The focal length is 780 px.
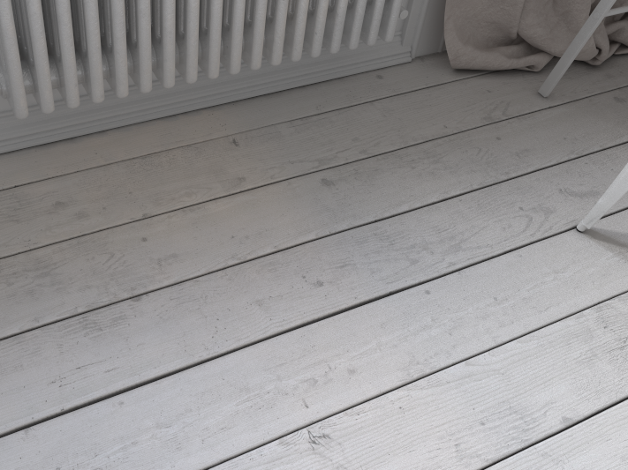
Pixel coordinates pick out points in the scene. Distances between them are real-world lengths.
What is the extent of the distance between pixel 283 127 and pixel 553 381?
0.78m

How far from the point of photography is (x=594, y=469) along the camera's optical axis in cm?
121

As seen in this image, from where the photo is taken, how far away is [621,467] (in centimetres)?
122

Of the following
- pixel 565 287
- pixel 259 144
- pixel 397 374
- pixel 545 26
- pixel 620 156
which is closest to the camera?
pixel 397 374

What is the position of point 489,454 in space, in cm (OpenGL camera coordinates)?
(27, -34, -120)

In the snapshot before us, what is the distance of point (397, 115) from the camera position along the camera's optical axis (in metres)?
1.80

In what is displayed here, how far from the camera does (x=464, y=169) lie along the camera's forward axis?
5.55 feet

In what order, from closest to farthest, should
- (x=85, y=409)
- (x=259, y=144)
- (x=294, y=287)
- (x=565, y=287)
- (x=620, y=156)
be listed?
(x=85, y=409) < (x=294, y=287) < (x=565, y=287) < (x=259, y=144) < (x=620, y=156)

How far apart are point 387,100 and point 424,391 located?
2.64 ft

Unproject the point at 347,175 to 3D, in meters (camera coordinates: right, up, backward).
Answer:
(0.07, 0.12, -1.63)

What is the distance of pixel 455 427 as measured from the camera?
1229 millimetres

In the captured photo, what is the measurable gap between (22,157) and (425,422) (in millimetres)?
932

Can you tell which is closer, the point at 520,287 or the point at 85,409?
the point at 85,409

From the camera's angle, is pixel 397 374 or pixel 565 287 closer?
pixel 397 374

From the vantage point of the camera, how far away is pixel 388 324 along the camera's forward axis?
136cm

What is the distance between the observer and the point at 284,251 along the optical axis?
4.75 ft

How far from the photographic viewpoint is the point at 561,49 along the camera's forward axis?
197 cm

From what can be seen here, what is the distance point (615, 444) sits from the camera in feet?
4.09

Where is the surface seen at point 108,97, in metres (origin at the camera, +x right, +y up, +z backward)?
(-0.43, 0.29, -1.62)

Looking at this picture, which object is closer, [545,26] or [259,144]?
[259,144]

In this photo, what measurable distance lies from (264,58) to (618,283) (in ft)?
2.91

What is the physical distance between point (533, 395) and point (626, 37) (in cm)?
120

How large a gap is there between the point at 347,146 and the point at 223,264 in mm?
448
